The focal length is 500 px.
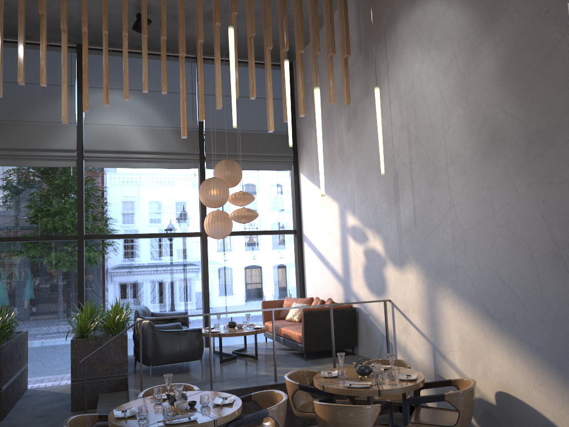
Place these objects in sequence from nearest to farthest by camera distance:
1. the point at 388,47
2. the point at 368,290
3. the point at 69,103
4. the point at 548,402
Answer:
the point at 548,402 → the point at 388,47 → the point at 368,290 → the point at 69,103

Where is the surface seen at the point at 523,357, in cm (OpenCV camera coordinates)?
(209, 126, 433)

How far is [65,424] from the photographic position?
3844mm

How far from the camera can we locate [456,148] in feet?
16.9

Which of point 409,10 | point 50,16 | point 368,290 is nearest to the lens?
point 409,10

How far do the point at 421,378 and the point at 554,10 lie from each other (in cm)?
342

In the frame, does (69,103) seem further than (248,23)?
Yes

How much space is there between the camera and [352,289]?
748cm

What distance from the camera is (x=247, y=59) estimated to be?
9609 mm

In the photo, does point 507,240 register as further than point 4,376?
No

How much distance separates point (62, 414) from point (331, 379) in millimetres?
3612

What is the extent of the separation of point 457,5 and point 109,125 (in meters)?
6.01

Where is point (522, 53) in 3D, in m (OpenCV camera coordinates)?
(2.06, -1.39, 4.30)

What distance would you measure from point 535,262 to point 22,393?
7.12 metres

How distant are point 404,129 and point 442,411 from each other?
321cm

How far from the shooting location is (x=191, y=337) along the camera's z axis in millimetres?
6622

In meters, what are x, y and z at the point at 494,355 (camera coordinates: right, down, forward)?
(1.98, 1.33, 4.67)

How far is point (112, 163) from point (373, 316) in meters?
5.10

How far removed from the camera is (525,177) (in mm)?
4289

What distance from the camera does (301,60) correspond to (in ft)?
22.5

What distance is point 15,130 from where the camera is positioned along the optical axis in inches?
321

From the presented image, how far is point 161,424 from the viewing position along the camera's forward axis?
3.74 metres

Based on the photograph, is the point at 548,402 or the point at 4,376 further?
the point at 4,376
